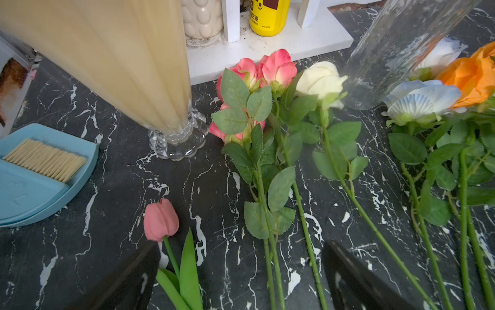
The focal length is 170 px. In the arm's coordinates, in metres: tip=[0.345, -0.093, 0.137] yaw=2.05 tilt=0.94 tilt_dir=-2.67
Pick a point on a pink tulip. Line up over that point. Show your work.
Pink tulip: at (160, 219)
Going straight down, the gripper lands at: (240, 247)
Offset right in the image ≈ -0.090 m
Offset up in the image ≈ 0.026 m
Image right, in the arm's axes = (cos(yaw), sin(yaw)) = (cos(2.05), sin(2.05)) = (-0.461, 0.887)
Image up, in the arm's axes = (-sin(yaw), cos(yaw)) = (-0.887, -0.461)
Move = offset right * image right + offset up * image up = -0.090 * (-0.461, 0.887) + 0.026 * (-0.887, -0.461) = (0.018, -0.092) m
New position = tip + move = (0.345, -0.093) + (0.018, -0.092) = (0.363, -0.185) m
Distance to move = sqrt(0.018^2 + (-0.092)^2) = 0.094 m
Lined up before moving (within 0.02 m)? 0.094 >= 0.02, so no
